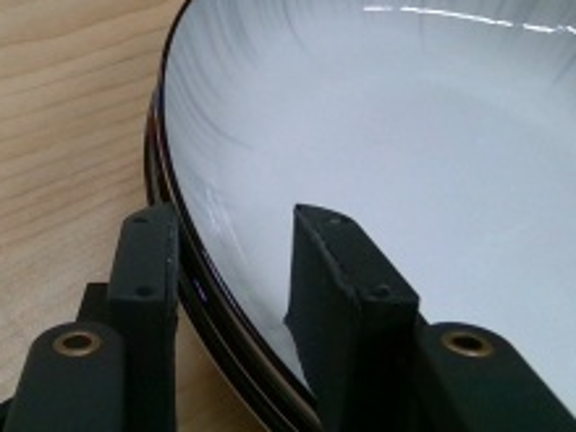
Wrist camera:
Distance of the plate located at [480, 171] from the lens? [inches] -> 7.4 in
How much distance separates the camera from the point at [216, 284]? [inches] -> 3.5 in
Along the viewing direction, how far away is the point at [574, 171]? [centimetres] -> 20.1 cm
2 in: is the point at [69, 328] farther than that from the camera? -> Yes
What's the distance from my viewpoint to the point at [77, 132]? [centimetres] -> 16.2 cm
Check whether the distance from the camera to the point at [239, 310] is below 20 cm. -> Yes
